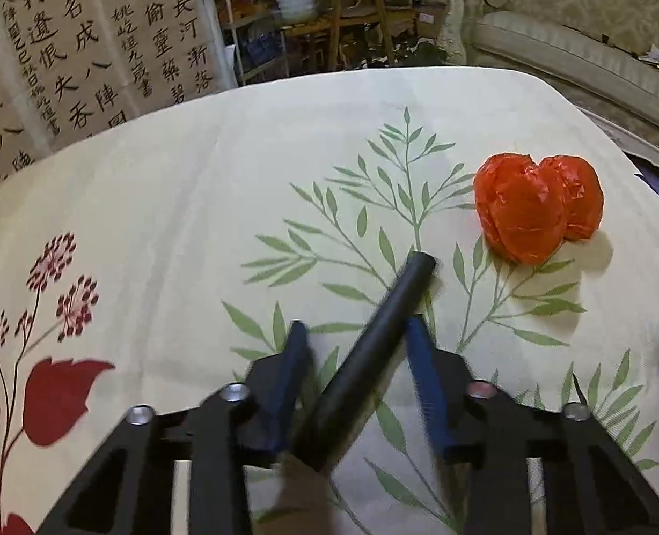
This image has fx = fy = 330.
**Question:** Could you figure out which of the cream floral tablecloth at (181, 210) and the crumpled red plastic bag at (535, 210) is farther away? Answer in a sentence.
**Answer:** Of the cream floral tablecloth at (181, 210) and the crumpled red plastic bag at (535, 210), the one with the larger depth is the cream floral tablecloth.

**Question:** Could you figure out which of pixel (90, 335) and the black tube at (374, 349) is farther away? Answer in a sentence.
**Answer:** Of pixel (90, 335) and the black tube at (374, 349), the one with the larger depth is pixel (90, 335).

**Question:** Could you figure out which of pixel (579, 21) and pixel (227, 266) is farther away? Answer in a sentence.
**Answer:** Of pixel (579, 21) and pixel (227, 266), the one with the larger depth is pixel (579, 21).

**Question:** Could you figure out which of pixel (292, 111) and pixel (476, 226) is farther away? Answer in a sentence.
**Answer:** Of pixel (292, 111) and pixel (476, 226), the one with the larger depth is pixel (292, 111).

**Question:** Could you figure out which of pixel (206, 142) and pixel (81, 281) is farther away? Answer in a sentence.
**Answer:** Of pixel (206, 142) and pixel (81, 281), the one with the larger depth is pixel (206, 142).

